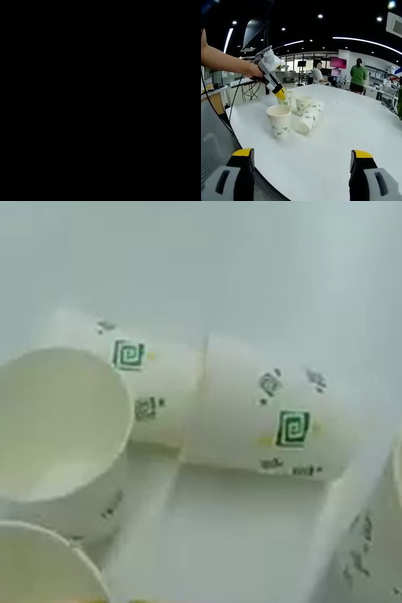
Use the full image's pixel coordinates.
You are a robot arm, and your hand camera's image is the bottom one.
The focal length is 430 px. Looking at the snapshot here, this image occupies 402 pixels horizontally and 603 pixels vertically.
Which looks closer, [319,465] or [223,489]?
[319,465]

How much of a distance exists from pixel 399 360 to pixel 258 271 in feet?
0.46

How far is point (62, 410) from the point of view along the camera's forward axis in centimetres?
17.5

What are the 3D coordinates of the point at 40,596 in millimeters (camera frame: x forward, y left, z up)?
(114, 46, -59)

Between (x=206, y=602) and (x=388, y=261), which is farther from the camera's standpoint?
(x=388, y=261)

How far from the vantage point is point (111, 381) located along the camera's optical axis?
17.2 centimetres

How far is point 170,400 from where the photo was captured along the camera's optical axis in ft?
0.66

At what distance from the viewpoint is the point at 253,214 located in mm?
421

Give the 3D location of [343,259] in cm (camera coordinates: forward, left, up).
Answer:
(37.7, -14.0, 13.2)

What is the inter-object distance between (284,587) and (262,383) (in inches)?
4.06

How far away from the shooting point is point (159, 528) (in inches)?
8.65

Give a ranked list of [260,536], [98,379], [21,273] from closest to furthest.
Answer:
[98,379]
[260,536]
[21,273]

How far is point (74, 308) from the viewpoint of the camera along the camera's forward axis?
0.32 metres

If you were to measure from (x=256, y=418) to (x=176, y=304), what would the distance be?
161 mm

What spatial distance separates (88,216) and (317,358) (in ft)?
0.92

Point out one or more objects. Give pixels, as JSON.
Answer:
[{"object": "upright cup", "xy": [45, 438]}]

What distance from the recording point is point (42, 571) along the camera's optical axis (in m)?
0.11

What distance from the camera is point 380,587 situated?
0.17 meters
